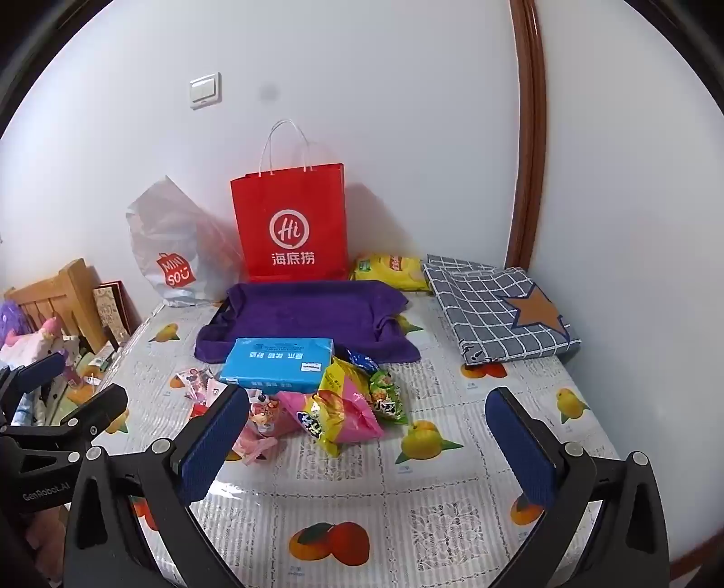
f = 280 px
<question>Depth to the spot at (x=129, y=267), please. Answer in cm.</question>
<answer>66.7 cm</answer>
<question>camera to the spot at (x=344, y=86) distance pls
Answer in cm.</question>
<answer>47.9 cm</answer>
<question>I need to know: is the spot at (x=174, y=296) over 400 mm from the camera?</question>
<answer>yes</answer>
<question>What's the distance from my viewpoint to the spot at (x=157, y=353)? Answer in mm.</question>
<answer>441 mm</answer>
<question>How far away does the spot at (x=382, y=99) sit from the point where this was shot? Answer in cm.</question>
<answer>50.1 cm</answer>
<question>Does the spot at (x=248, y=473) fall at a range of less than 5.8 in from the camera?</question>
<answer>no</answer>
